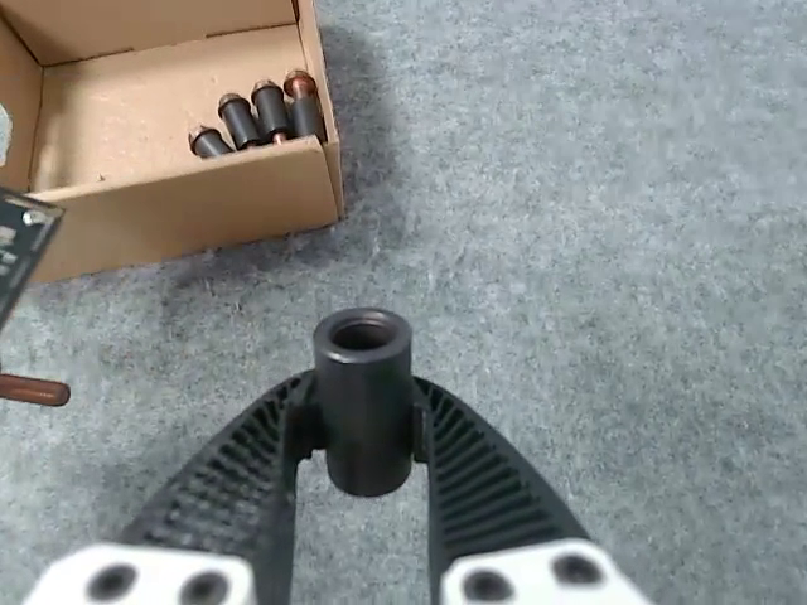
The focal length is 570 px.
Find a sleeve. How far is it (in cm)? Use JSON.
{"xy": [363, 403], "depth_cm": 11.4}
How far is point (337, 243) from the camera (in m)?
0.309
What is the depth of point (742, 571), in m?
0.226
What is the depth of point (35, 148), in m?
0.364
